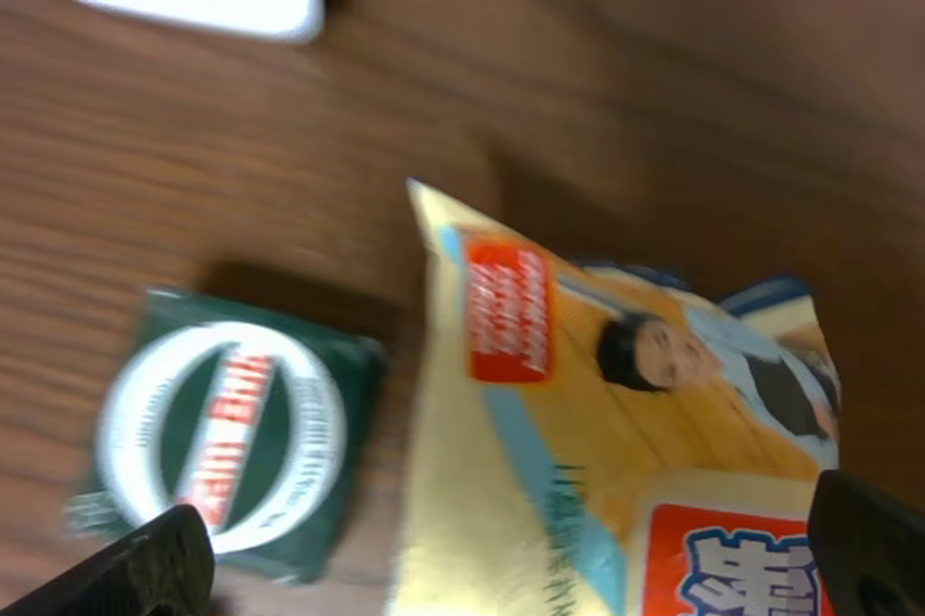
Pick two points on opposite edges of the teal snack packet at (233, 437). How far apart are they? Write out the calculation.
Physical span ≈ 6.3 cm
Opposite edges: (105, 402), (353, 471)
Apparent span = √((353 − 105)² + (471 − 402)²) = 257 px
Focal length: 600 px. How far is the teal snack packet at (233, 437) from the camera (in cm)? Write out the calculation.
Distance from the camera = focal length × physical span / apparent span = 600 × 6.3 / 257 = 14.7 cm
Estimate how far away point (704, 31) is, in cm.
20.5
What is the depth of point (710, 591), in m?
0.118
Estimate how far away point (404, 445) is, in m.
0.175
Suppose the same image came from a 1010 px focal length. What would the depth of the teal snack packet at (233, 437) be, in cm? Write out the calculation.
Distance from the camera = focal length × physical span / apparent span = 1010 × 6.3 / 257 = 24.8 cm
